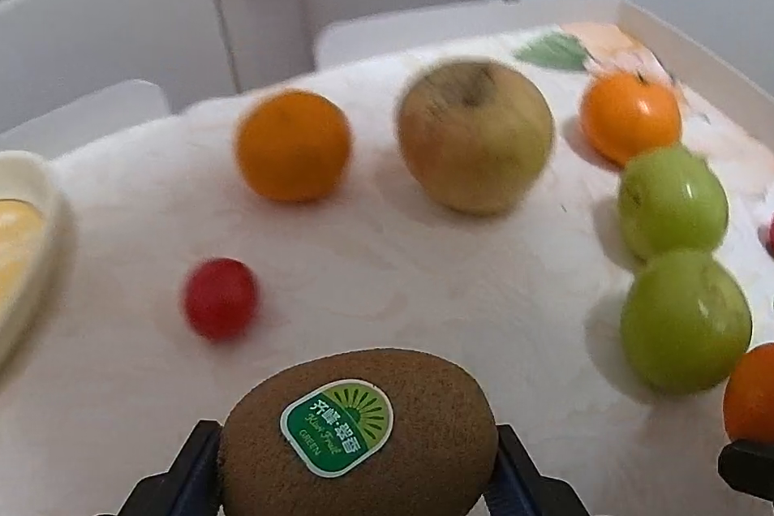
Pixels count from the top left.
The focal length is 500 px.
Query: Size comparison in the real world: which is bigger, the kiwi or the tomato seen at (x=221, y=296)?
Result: the kiwi
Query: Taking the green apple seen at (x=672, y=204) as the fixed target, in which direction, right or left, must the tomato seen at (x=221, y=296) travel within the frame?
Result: right
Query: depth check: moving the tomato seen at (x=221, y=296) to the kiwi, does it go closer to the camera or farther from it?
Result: closer
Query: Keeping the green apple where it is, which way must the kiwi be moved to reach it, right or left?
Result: right
